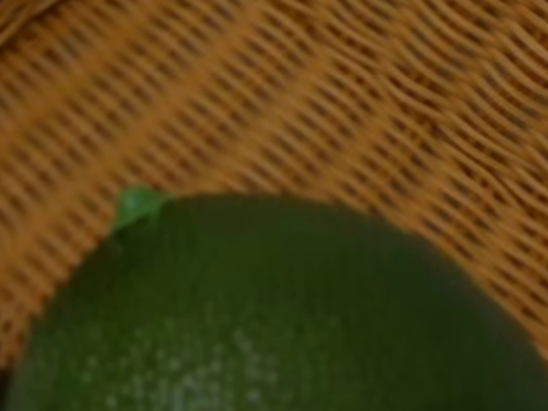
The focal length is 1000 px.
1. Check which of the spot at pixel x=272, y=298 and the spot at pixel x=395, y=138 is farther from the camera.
the spot at pixel x=395, y=138
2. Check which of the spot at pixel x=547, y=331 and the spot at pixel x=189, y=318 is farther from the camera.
the spot at pixel x=547, y=331
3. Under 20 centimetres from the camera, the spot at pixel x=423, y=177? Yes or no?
no
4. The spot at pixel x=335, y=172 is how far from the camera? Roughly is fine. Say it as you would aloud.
twenty-eight centimetres
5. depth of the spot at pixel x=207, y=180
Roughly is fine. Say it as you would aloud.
twenty-eight centimetres
